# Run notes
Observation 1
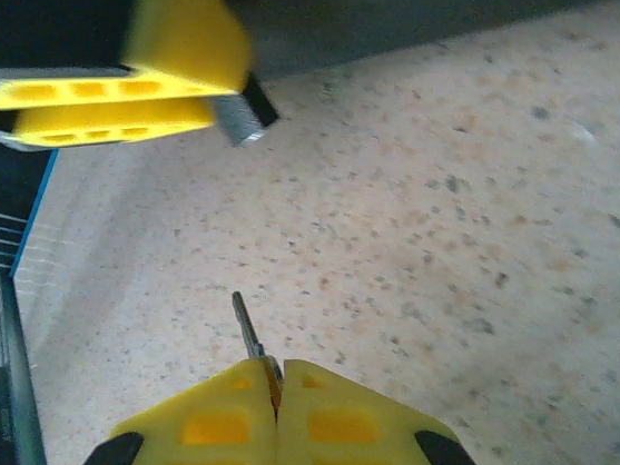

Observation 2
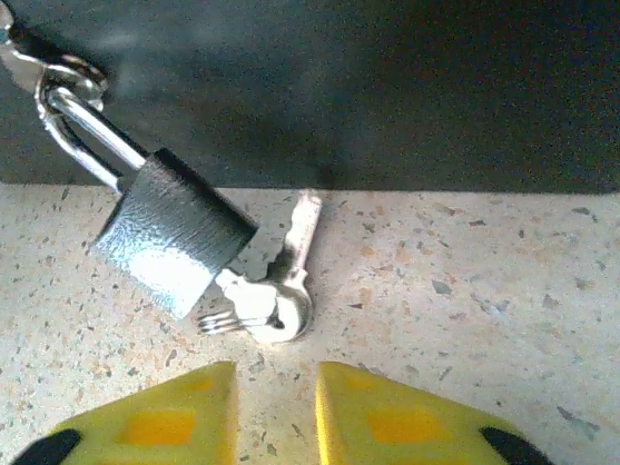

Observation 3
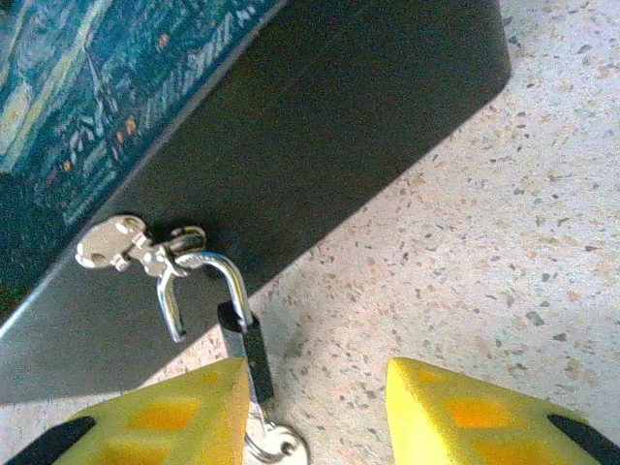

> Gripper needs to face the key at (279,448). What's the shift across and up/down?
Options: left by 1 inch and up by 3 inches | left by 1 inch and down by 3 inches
left by 1 inch and down by 3 inches
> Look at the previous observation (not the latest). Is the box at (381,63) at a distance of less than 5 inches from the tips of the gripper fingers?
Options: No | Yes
Yes
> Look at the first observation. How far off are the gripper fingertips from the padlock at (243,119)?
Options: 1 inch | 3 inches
3 inches
